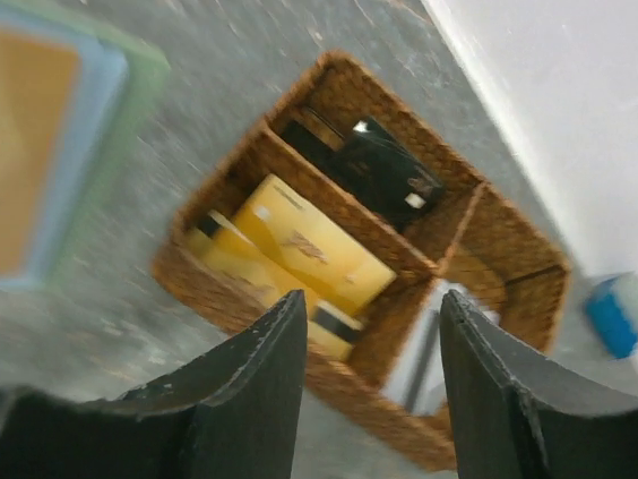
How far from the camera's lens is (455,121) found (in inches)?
19.10

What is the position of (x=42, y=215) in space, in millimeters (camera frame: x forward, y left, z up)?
(162, 85, 7)

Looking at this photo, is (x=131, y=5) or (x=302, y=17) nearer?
(x=131, y=5)

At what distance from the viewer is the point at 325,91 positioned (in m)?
0.38

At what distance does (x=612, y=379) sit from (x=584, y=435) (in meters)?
0.52

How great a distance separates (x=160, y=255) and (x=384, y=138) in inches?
7.46

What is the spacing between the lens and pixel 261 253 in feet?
1.16

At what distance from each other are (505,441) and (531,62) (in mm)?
500

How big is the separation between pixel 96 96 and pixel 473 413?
0.13 meters

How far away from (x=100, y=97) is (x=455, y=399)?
12.5cm

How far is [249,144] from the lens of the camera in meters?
0.31

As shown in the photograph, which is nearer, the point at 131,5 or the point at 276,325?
the point at 276,325

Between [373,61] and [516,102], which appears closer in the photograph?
[373,61]

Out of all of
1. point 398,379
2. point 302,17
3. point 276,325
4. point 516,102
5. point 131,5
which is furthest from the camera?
point 516,102

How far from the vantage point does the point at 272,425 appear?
0.327ft

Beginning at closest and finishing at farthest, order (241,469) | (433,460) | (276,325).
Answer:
1. (241,469)
2. (276,325)
3. (433,460)

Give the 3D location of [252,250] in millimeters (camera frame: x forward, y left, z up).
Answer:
(351, 45, -8)

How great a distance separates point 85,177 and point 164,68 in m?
0.24

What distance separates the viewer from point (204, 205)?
12.74 inches

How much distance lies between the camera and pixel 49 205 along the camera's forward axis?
161mm

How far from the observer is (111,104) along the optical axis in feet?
0.48

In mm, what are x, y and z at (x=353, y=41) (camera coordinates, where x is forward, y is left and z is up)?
(462, -34, 187)

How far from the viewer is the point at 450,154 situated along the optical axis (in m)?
0.36
